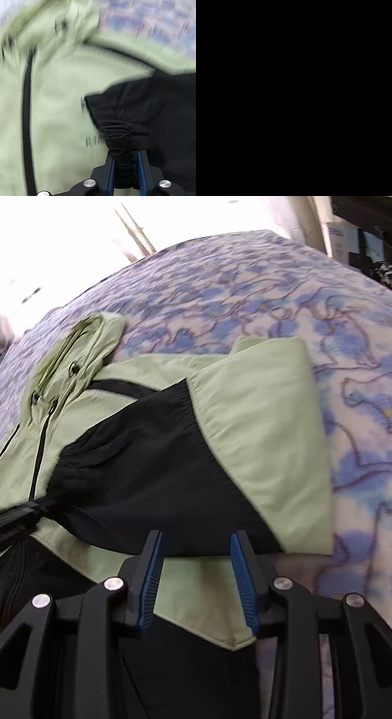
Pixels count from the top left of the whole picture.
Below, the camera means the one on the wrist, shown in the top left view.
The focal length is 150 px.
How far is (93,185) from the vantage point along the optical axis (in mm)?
70

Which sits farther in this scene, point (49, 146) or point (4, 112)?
point (4, 112)

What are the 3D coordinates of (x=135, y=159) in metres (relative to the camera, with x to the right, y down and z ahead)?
(0.027, 0.046, 0.104)

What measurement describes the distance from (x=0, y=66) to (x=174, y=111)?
29.1cm

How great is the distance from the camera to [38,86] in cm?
21.1

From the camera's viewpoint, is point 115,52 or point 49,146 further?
point 115,52

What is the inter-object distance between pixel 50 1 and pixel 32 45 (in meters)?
0.215

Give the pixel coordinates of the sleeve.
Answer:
(187, 127)

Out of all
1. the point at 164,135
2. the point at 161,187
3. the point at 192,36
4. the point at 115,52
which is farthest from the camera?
the point at 192,36

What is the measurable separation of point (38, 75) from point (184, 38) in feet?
0.990

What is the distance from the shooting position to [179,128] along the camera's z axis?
0.127 m

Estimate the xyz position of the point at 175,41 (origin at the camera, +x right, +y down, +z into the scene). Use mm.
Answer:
(156, -125, 273)

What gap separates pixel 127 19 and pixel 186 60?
16.9 cm

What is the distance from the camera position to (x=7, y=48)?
0.855 ft

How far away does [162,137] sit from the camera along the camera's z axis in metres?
0.123

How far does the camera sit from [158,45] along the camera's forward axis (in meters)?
0.256

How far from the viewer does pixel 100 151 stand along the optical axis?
0.489 feet

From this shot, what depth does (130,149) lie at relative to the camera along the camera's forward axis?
0.110 meters
